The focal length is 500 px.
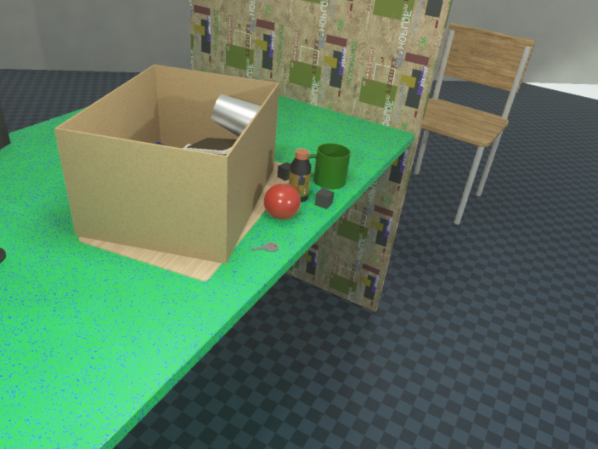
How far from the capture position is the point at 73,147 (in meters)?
0.847

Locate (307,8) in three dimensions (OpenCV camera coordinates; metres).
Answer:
(0.027, -0.659, 1.530)

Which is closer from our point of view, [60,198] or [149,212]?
[149,212]

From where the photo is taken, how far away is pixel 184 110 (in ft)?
3.963

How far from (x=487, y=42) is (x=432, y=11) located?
1.292 m

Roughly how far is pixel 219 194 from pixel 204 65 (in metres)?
1.130

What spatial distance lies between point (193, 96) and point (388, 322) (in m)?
1.157

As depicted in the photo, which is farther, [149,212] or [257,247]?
[257,247]

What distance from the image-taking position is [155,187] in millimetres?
861

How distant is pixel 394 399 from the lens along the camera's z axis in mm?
1612

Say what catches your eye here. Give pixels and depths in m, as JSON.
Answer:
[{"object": "cup", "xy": [234, 113], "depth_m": 1.041}, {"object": "cube", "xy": [324, 198], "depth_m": 1.113}, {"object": "bottle", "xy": [301, 173], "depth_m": 1.096}, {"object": "phone", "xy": [213, 145], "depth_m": 1.106}]

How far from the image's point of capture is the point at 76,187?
89.1 cm

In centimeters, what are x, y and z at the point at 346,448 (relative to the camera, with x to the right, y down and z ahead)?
(13.8, 65.8, 145.1)

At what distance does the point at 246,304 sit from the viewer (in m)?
0.854

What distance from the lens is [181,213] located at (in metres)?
0.881

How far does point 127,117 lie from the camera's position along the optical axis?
1.073 meters

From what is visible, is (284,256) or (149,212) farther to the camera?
(284,256)

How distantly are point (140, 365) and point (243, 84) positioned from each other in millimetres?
686
